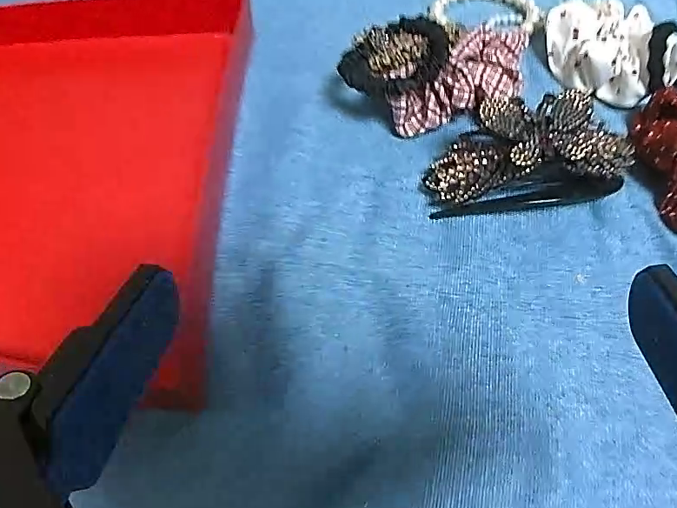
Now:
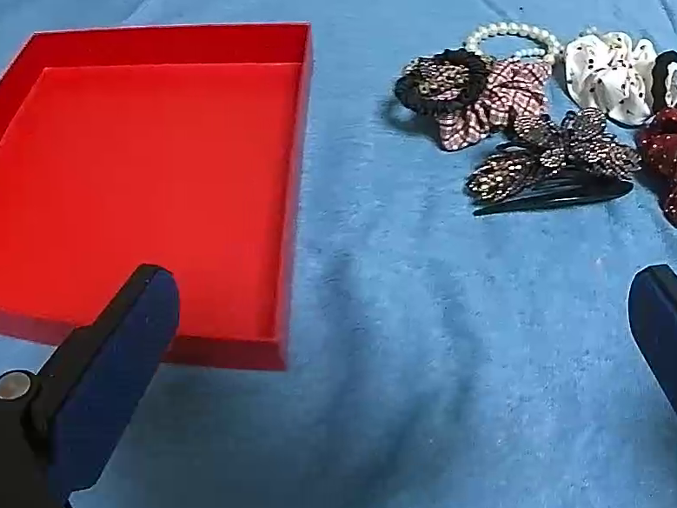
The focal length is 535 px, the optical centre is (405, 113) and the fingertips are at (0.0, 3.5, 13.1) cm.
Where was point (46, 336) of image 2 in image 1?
out of view
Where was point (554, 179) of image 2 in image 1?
[528, 178]
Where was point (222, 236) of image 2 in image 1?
[134, 242]
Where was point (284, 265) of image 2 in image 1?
[201, 276]
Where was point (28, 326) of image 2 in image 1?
out of view
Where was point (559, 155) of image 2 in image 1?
[533, 150]
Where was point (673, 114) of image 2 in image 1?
[672, 96]
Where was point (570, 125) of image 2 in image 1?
[548, 112]
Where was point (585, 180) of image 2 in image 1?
[565, 178]
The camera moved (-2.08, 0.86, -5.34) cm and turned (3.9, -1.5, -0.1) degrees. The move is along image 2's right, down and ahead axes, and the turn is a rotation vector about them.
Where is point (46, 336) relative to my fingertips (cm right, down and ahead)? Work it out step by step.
Match in image 1: out of view, so can't triangulate
Depth by eye: about 20.4 cm
Right of the camera: about -17.8 cm
Down from the camera: about 11.1 cm
Offset = (right, down, depth) - fingertips = (-17.8, 11.1, 20.4) - (0.0, 3.5, 13.1) = (-17.8, 7.6, 7.3) cm
Would closing now pinch that exact spot? no
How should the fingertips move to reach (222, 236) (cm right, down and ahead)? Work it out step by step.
Match in image 1: (134, 242)
Lens distortion: too large to triangulate
Depth by eye: about 26.9 cm
Right of the camera: about -9.8 cm
Down from the camera: about 6.6 cm
Offset = (right, down, depth) - fingertips = (-9.8, 6.6, 26.9) - (0.0, 3.5, 13.1) = (-9.8, 3.1, 13.8) cm
Would closing now pinch that exact spot? no
